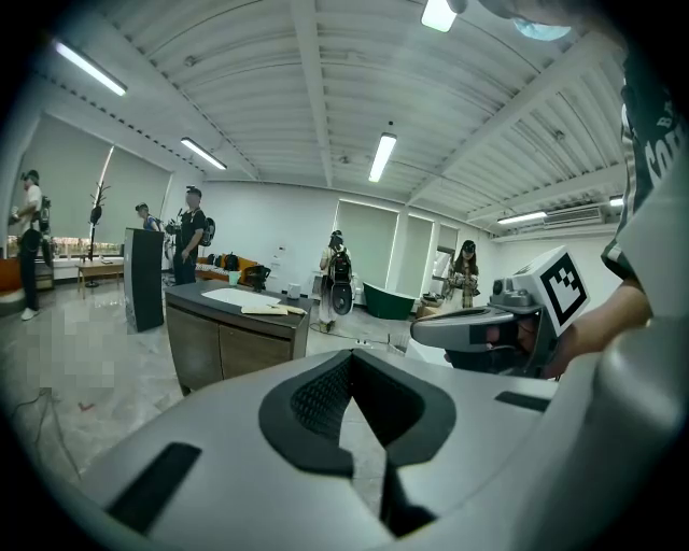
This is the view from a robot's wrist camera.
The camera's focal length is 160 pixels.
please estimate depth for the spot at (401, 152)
~214cm

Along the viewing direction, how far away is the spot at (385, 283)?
~401cm

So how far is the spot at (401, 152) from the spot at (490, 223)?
~336cm

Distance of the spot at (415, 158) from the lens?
~221cm

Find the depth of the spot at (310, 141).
~223cm

